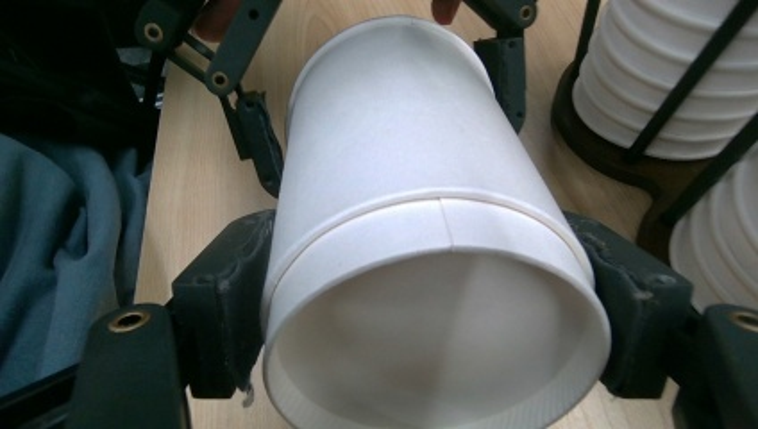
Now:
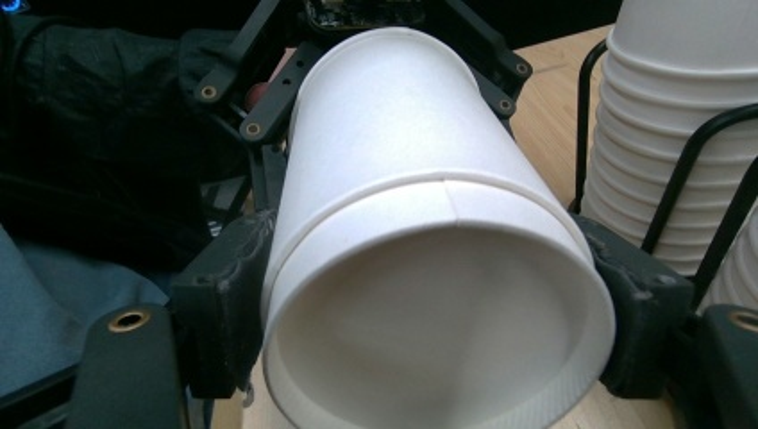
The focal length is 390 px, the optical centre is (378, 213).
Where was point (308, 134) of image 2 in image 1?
moved
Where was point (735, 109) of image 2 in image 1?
out of view
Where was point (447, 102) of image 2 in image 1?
moved
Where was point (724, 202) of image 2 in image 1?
out of view
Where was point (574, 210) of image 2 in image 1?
[570, 76]
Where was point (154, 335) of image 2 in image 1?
on the gripper
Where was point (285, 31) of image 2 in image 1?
out of view
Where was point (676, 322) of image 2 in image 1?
on the gripper
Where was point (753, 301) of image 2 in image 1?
out of view
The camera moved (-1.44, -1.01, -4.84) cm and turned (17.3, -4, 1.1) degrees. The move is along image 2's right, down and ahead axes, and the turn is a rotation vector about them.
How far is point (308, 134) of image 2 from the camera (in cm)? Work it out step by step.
Match in image 1: it moved, so can't triangulate
Depth: about 9.0 cm
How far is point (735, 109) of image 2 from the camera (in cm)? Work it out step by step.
Match in image 1: out of view, so can't triangulate
Depth: about 15.8 cm
